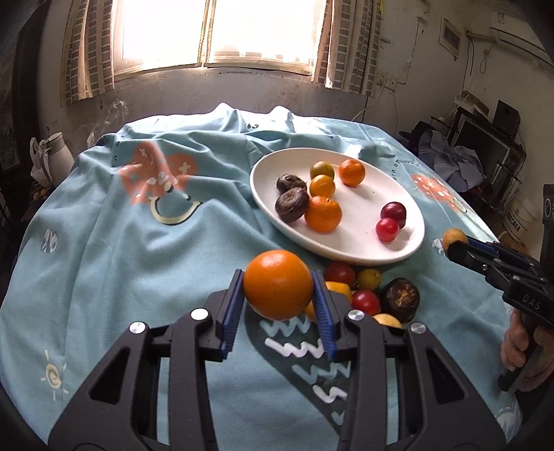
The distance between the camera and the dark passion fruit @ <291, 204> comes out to 22.8 centimetres.
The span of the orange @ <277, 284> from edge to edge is 3.6 centimetres.
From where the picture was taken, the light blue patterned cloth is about 16.7 centimetres away.
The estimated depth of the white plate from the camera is 24.3 centimetres.
